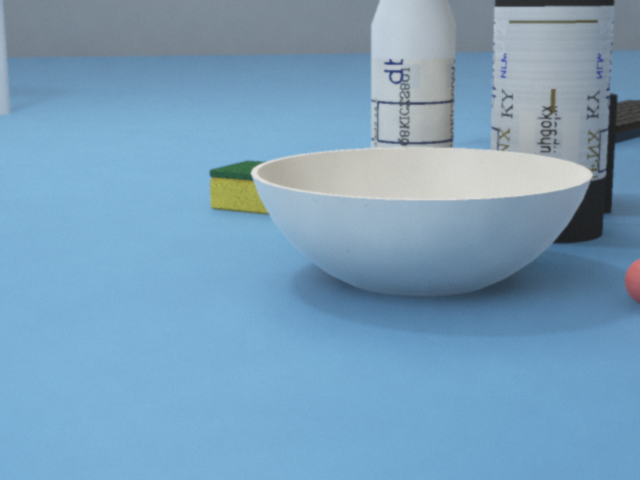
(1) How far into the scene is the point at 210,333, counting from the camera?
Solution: 505 millimetres.
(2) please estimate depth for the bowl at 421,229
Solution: 511 millimetres.
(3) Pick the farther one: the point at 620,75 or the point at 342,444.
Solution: The point at 620,75.
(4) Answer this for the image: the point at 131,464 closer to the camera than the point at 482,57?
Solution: Yes.
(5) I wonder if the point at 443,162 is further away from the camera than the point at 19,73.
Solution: No.
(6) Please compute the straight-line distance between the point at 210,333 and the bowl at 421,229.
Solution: 113 millimetres.
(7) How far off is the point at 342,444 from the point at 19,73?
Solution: 2264 millimetres.
